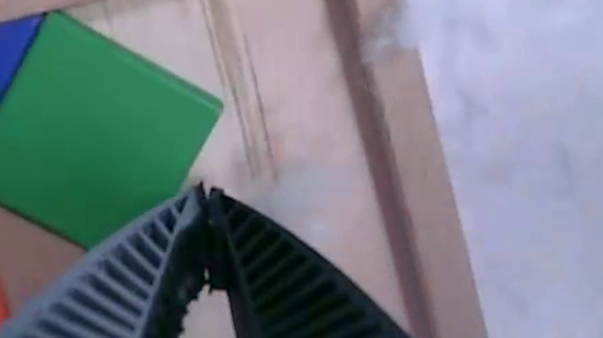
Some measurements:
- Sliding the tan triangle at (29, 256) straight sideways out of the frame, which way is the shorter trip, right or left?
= left
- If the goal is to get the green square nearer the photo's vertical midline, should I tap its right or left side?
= left
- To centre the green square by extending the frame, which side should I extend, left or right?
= left
